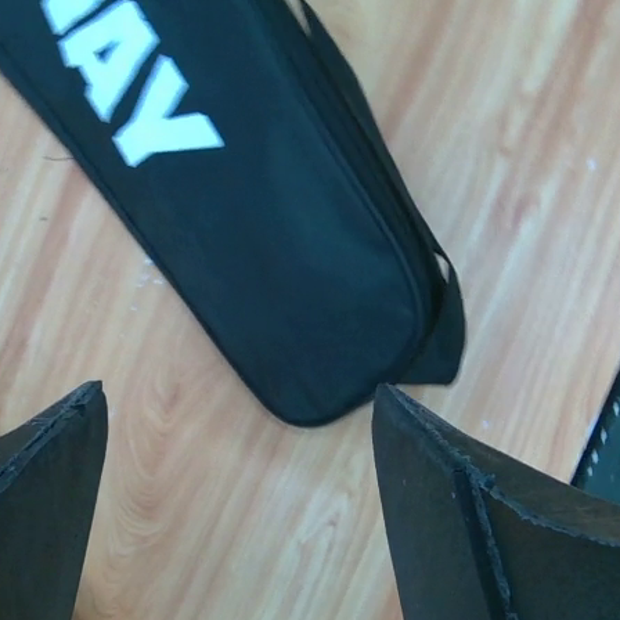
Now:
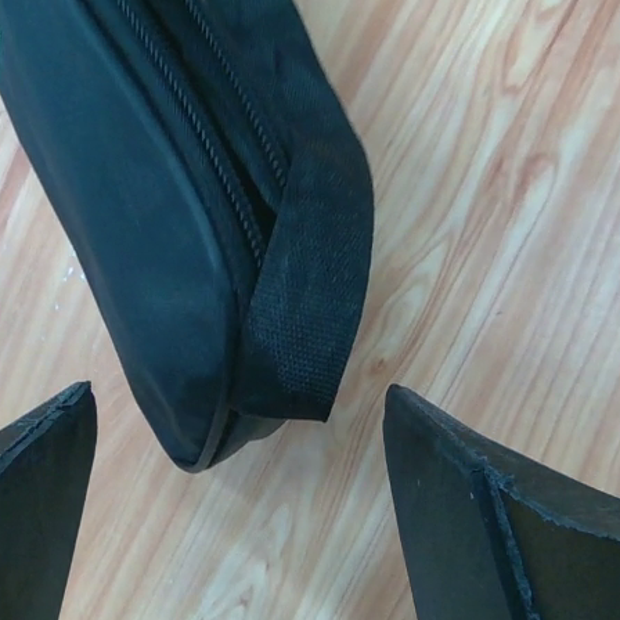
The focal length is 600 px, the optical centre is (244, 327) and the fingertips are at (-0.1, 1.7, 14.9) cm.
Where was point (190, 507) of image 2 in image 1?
[283, 458]
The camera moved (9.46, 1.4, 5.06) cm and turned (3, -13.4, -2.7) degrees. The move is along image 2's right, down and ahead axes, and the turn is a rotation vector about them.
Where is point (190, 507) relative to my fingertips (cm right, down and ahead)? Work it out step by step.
In image 1: (283, 458)
Lens distortion: small
With the camera's turn undone = (283, 458) rotated by (-3, 13.4, 2.7) degrees = (423, 503)
Disparity in x = 423 − 190 = 233 px
Pixels from centre = 423 − 244 = 179 px
Depth = (focal length × move right − pixels from centre × move ahead) / disparity = (600 × 9.46 − 179 × 5.06) / 233 = (5676 − 905.74) / 233 = 4770.26 / 233 = 20.5 cm
Right of the camera = (x − centre x) × depth / focal length = (190 − 244) × 20.5 / 600 = -1.8 cm
Down from the camera = (y − centre y) × depth / focal length = (507 − 327) × 20.5 / 600 = 6.2 cm
Offset = (right, down, depth) − fingertips = (-1.8, 6.2, 20.5) − (-0.1, 1.7, 14.9) = (-1.7, 4.5, 5.6) cm
If I closed now, would that point be between the fingertips? no
